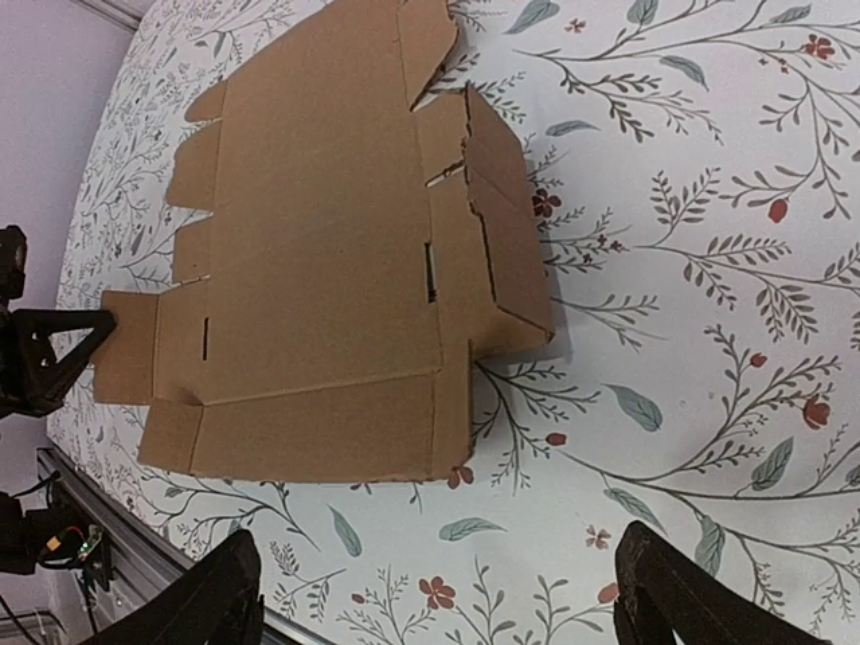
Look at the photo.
<question>Is the sheet seen at (323, 255) positioned to the left or right of the gripper in this frame?
[A] left
[B] right</question>
<answer>A</answer>
<question>Per the end effector's camera, does it need to go up or down to point at the sheet seen at (323, 255)?
[A] down
[B] up</question>
<answer>B</answer>
<question>find the forward offset of the sheet seen at (323, 255) from the fingertips along the gripper's pointing direction
[A] 11.8 inches
[B] 3.9 inches
[C] 20.6 inches
[D] 6.8 inches</question>
<answer>D</answer>
